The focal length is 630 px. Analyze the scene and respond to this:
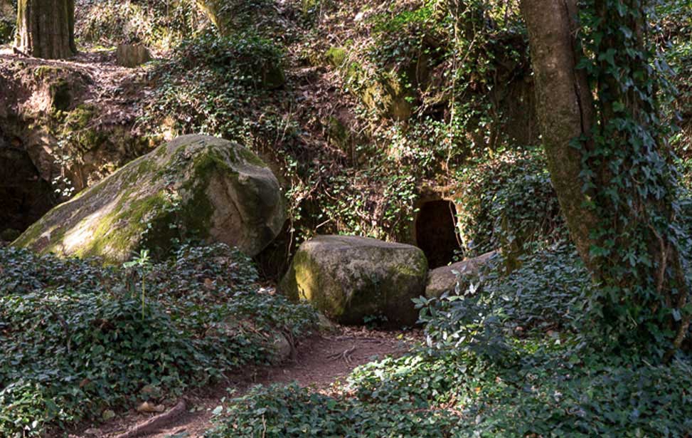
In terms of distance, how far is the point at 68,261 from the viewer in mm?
7734

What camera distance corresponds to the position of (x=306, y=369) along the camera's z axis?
6.19 metres

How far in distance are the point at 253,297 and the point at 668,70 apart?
15.3 ft

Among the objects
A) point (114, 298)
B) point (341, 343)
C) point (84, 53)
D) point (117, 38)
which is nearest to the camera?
point (114, 298)

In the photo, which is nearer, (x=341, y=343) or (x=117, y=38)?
(x=341, y=343)

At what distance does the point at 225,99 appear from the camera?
444 inches

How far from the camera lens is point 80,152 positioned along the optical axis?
11664 mm

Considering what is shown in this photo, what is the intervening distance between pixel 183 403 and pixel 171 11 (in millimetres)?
13505

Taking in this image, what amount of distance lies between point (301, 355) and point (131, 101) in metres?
7.42

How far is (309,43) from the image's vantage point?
42.7ft

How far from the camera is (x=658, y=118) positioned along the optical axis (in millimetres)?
4574

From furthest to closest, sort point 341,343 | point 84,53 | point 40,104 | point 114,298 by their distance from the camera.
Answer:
point 84,53 > point 40,104 > point 341,343 > point 114,298

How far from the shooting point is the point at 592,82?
14.6ft

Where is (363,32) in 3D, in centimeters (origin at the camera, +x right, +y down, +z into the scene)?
(34, -356, 1202)

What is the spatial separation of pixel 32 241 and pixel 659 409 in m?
8.35

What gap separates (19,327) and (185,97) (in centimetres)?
673

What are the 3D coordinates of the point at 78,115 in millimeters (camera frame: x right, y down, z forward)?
(-4991, -1938, 11742)

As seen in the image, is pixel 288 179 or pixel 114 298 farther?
pixel 288 179

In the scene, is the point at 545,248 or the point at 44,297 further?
the point at 545,248

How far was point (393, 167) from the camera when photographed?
11.0 meters

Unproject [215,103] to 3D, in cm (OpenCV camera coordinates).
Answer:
(-234, -207, 1130)

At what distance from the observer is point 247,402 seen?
427cm

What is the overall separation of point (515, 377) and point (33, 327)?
391 cm
